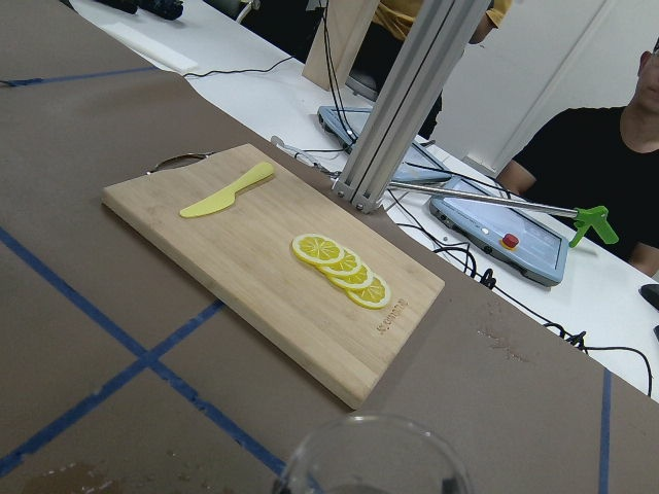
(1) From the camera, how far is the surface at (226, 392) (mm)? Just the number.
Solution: 382
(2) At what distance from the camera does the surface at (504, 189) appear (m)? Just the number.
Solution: 1.22
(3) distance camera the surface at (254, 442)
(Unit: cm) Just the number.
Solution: 36
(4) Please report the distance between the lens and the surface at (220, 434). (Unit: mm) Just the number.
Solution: 354
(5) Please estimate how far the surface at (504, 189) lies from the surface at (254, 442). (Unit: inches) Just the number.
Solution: 41
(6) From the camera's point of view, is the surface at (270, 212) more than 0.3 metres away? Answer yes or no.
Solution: Yes.
